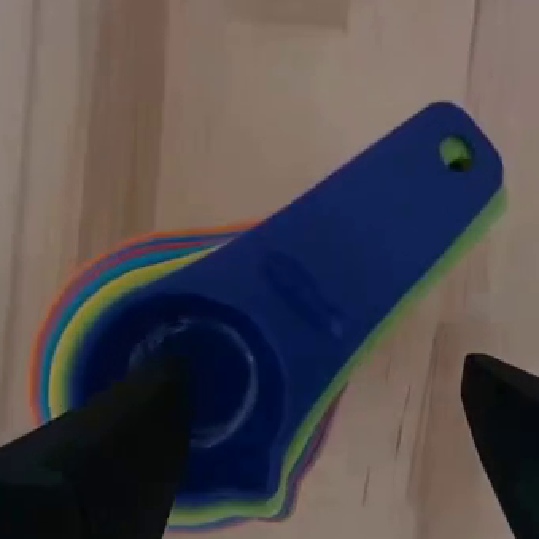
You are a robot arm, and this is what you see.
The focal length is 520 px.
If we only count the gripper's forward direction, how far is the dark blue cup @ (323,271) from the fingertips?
2.1 centimeters
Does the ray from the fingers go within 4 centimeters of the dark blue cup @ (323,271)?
yes
